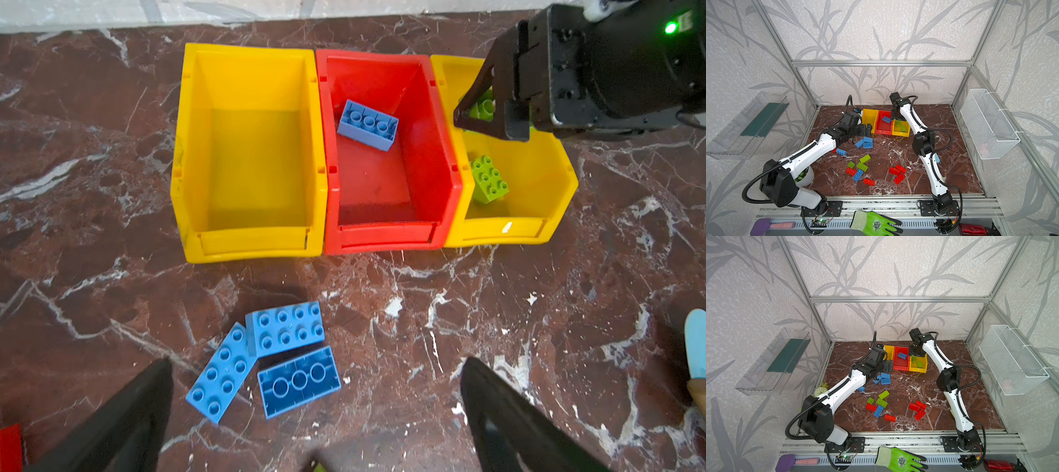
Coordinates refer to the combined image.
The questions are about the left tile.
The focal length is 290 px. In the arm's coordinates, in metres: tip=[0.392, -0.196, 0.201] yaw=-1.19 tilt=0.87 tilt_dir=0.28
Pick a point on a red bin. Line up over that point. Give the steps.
Red bin: at (383, 193)
Where the gripper would land: (286, 355)
Offset right in the image ≈ 0.103 m
Offset up in the image ≈ 0.155 m
Image right, in the arm's axes = (cos(yaw), sin(yaw)) = (cos(-1.19), sin(-1.19)) = (0.372, -0.928)
Image up, in the arm's axes = (-sin(yaw), cos(yaw)) = (0.928, 0.372)
Move = offset right × image right + offset up × image up = 0.103 × (0.372, -0.928) + 0.155 × (0.928, 0.372) = (0.182, -0.038) m
Target = tip + move = (0.392, -0.196) + (0.182, -0.038) = (0.574, -0.234) m
Length of the move = √(0.182² + (-0.038)²) = 0.186 m
Lined up already (within 0.02 m)? 0.186 ≥ 0.02, so no
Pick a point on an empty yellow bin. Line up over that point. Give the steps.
Empty yellow bin: at (248, 152)
Where the gripper would land: (286, 355)
Offset right in the image ≈ -0.050 m
Offset up in the image ≈ 0.191 m
Image right, in the arm's axes = (cos(yaw), sin(yaw)) = (cos(-1.19), sin(-1.19)) = (0.372, -0.928)
Image up, in the arm's axes = (-sin(yaw), cos(yaw)) = (0.928, 0.372)
Move = offset right × image right + offset up × image up = -0.050 × (0.372, -0.928) + 0.191 × (0.928, 0.372) = (0.159, 0.117) m
Target = tip + move = (0.392, -0.196) + (0.159, 0.117) = (0.551, -0.079) m
Length of the move = √(0.159² + 0.117²) = 0.197 m
Lined up already (within 0.02 m)? 0.197 ≥ 0.02, so no
